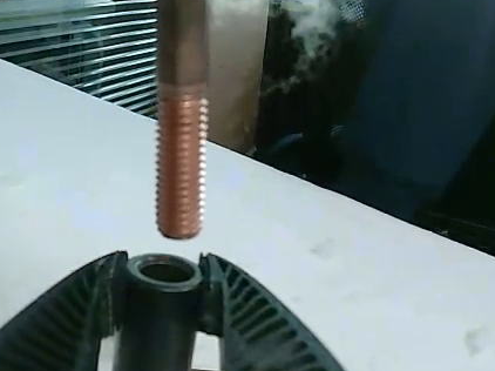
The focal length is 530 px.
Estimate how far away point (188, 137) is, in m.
0.094
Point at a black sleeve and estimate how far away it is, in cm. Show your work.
Position in the image: (155, 343)
Opposite edges: (119, 339), (194, 341)
Apparent size = √((194 − 119)² + (341 − 339)²) = 75 px
Actual size ≈ 1.8 cm
Distance from the camera = focal length × actual size / apparent size = 530 × 1.8 / 75 = 12.7 cm
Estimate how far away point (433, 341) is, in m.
0.331
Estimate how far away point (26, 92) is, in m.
0.595
